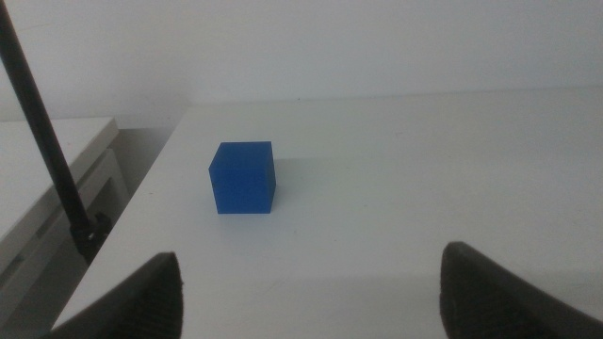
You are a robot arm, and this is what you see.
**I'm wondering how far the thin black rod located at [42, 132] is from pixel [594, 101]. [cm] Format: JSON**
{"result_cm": 65.8}

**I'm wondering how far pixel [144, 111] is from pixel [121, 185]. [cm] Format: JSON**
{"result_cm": 12.3}

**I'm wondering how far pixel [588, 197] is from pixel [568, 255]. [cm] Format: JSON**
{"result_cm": 9.0}

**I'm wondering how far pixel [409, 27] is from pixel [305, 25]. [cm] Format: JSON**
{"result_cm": 13.9}

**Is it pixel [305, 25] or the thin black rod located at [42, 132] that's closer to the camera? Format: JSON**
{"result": "thin black rod located at [42, 132]"}

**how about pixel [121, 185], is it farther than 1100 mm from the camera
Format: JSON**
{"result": false}

